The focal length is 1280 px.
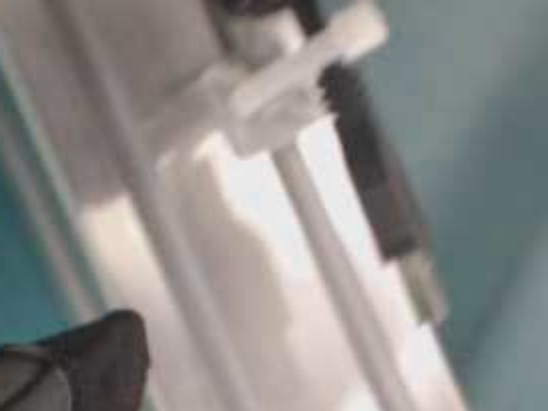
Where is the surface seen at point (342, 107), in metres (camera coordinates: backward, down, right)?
(-0.221, -0.017, 0.012)

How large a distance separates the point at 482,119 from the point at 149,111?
9.8 centimetres

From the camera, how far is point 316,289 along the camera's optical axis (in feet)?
0.820

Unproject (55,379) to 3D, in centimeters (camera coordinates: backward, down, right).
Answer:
(-12.7, 1.7, -2.1)

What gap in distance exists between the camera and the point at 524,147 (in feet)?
1.026

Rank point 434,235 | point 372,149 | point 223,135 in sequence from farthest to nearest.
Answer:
point 434,235
point 223,135
point 372,149

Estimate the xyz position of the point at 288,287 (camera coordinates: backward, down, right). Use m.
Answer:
(-0.247, 0.016, 0.003)

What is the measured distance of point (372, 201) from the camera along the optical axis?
0.221 metres

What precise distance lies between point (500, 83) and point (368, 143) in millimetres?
103

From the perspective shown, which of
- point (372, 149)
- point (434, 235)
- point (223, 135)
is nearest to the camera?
point (372, 149)

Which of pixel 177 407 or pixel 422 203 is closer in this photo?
pixel 177 407

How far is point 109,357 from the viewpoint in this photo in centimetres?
14.8

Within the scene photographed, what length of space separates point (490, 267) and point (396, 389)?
6.0 cm

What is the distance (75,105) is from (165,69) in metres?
0.020

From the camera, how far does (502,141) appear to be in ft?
1.018

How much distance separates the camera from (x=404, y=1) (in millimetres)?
307

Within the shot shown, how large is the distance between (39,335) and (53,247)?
18 millimetres

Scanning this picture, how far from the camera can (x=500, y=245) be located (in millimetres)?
303

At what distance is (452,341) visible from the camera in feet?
0.957

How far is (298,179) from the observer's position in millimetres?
253

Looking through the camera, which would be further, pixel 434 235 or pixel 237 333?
pixel 434 235

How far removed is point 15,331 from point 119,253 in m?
0.032

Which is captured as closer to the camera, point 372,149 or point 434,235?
point 372,149
